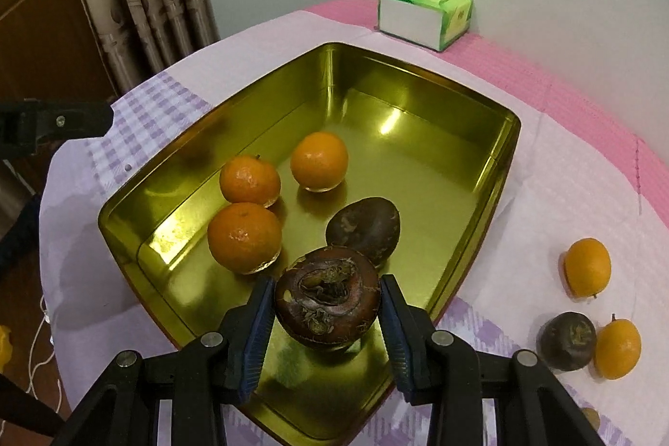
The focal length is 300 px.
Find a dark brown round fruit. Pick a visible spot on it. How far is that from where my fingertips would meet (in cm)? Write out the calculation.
Where the fingertips would meet: at (327, 289), depth: about 12.9 cm
Dark brown round fruit: at (328, 294), depth: about 10.1 cm
Forward = object depth - fingertip depth = 10.1 - 12.9 = -2.8 cm
Right of the fingertips: about 0.0 cm
Down from the fingertips: about -0.6 cm
Straight-line distance = sqrt(forward^2 + right^2 + down^2) = sqrt((-2.8)^2 + 0.0^2 + (-0.6)^2) = 2.9 cm
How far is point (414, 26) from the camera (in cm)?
31.2
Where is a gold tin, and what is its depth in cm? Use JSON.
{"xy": [432, 146], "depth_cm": 21.7}
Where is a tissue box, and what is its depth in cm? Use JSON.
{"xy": [429, 17], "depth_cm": 28.9}
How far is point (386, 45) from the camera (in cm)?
32.4
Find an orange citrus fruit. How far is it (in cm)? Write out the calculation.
Position in the image: (243, 233)
Edge pixels: (207, 238), (281, 238)
Size in the image = 281 - 207 = 74 px
Actual size: about 3.9 cm
Distance = focal length * actual size / size in the image = 300 * 3.9 / 74 = 15.8 cm
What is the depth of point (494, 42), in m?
0.347
